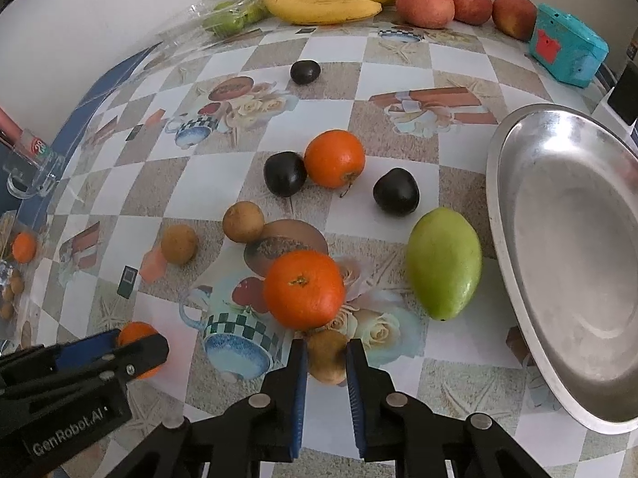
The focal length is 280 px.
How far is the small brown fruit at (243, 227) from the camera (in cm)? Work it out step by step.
Actual size ~ 2.4 cm
Edges: (243, 201), (243, 243)
Size in pixels = 243 - 201 = 42 px
Depth = focal length * actual size / size in pixels = 280 * 2.4 / 42 = 16.0 cm
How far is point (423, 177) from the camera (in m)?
0.162
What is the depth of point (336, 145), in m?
0.142
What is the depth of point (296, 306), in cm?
12.3
